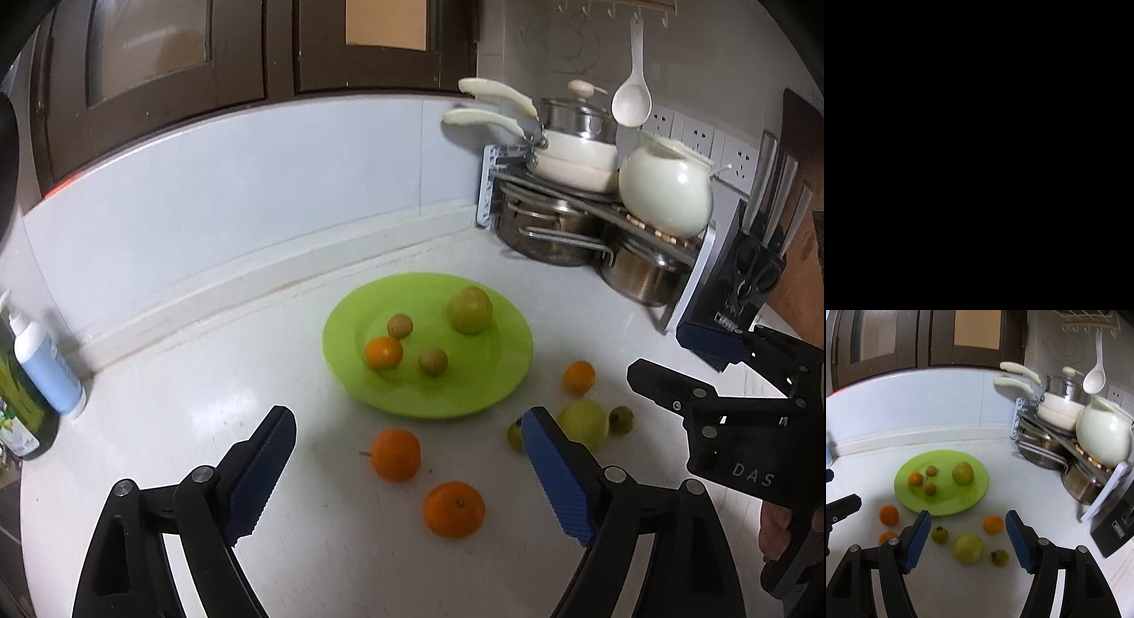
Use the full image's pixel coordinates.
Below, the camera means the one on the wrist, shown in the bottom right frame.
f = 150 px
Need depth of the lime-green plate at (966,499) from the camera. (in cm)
28.9 cm
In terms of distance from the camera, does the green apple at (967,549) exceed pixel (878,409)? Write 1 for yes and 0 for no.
0
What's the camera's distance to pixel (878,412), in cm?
38.2 cm
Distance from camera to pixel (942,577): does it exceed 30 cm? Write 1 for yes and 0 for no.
0
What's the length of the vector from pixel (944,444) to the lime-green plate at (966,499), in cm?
26.8 cm
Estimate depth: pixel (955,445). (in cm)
49.4 cm
